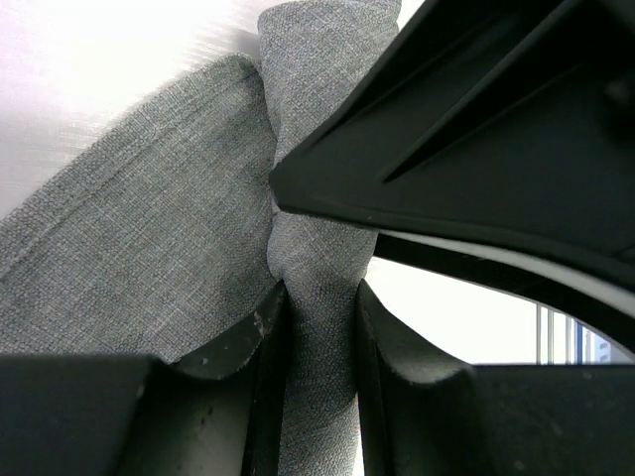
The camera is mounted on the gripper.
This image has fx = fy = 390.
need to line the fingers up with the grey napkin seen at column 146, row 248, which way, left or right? left
